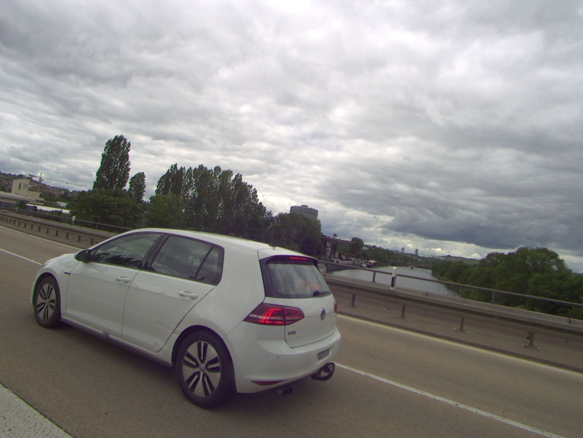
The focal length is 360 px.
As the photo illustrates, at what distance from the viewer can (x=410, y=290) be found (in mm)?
10065

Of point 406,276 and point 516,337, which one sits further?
point 406,276

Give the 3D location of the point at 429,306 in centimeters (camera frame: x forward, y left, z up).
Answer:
(864, -325, -200)

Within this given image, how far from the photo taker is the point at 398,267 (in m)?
9.13

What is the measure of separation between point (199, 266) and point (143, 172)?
78694 mm

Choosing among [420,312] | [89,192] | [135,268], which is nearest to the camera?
[135,268]

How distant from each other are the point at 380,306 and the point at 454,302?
96.5 inches

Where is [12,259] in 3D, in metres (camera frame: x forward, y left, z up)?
(9.00, 7.31, -1.01)

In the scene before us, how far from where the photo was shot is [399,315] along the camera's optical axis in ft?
31.0

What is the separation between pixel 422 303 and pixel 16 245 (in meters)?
13.5

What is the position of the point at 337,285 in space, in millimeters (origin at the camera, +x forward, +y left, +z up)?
(3849, -484, -689)

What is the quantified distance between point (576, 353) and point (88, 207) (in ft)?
193

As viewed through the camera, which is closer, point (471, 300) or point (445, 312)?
point (445, 312)

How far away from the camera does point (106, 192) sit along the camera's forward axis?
192 ft

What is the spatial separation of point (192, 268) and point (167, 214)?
237 ft

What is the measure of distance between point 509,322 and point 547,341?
1592mm

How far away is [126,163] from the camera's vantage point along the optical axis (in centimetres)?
6434

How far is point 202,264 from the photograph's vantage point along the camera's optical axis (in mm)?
3336

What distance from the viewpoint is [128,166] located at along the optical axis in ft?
215

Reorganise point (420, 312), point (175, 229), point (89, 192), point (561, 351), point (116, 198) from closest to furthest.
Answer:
point (561, 351) < point (420, 312) < point (89, 192) < point (116, 198) < point (175, 229)

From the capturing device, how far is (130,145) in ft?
211

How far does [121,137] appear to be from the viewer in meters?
63.1

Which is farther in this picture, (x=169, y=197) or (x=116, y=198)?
(x=169, y=197)
